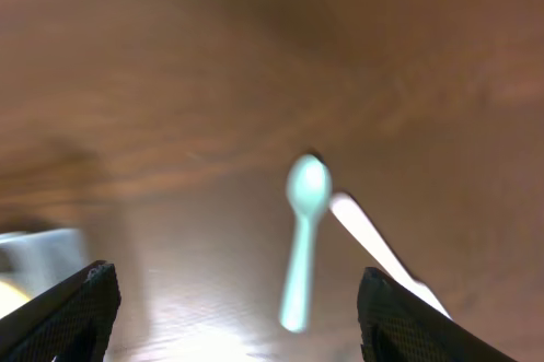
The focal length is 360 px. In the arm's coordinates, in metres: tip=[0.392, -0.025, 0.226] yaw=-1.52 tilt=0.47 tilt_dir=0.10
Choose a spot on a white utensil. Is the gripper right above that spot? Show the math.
White utensil: pixel (347, 210)
Going straight down, the gripper lands at: (240, 211)
Error right in the image: about 0.096 m
Error up in the image: about 0.002 m
Image right, in the arm's axes = (cos(yaw), sin(yaw)) = (cos(-1.52), sin(-1.52)) = (0.051, -0.999)
Image up, in the arm's axes = (-sin(yaw), cos(yaw)) = (0.999, 0.051)
Move = error right * image right + error up * image up = 0.096 * (0.051, -0.999) + 0.002 * (0.999, 0.051) = (0.007, -0.096) m
New position = tip + move = (0.392, -0.025) + (0.007, -0.096) = (0.399, -0.121) m
Length of the move = sqrt(0.007^2 + (-0.096)^2) = 0.096 m
Lined up (within 0.02 m)? 0.096 >= 0.02, so no
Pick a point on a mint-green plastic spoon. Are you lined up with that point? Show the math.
Mint-green plastic spoon: pixel (310, 177)
Going straight down, the gripper lands at: (240, 211)
Error right in the image: about 0.063 m
Error up in the image: about 0.032 m
Image right, in the arm's axes = (cos(yaw), sin(yaw)) = (cos(-1.52), sin(-1.52)) = (0.051, -0.999)
Image up, in the arm's axes = (-sin(yaw), cos(yaw)) = (0.999, 0.051)
Move = error right * image right + error up * image up = 0.063 * (0.051, -0.999) + 0.032 * (0.999, 0.051) = (0.035, -0.061) m
New position = tip + move = (0.392, -0.025) + (0.035, -0.061) = (0.427, -0.086) m
Length of the move = sqrt(0.035^2 + (-0.061)^2) = 0.070 m
Lined up (within 0.02 m)? 0.070 >= 0.02, so no
